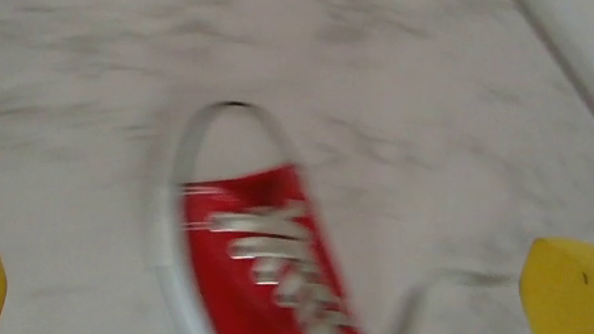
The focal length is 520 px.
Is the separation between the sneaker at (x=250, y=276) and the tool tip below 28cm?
yes
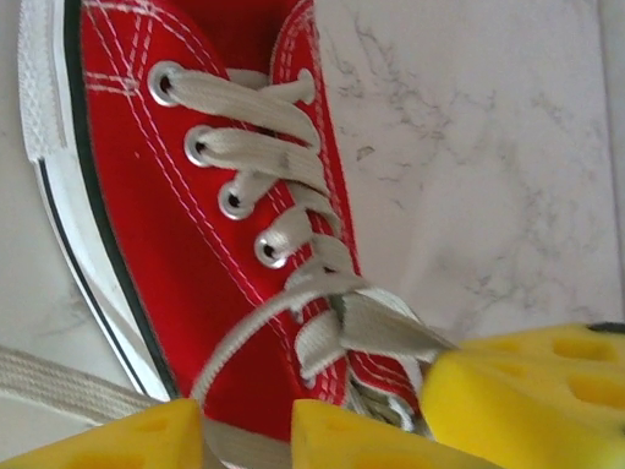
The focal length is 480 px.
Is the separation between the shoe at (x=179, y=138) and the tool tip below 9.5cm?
yes
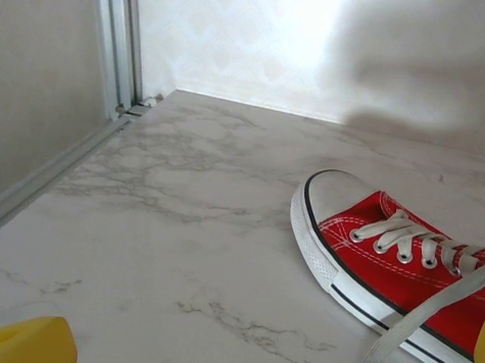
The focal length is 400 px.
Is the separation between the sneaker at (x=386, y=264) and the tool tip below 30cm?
yes
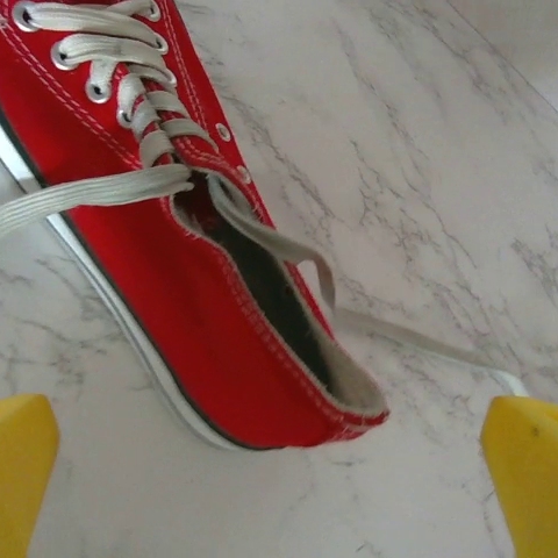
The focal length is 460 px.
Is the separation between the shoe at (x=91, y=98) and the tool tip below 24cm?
yes
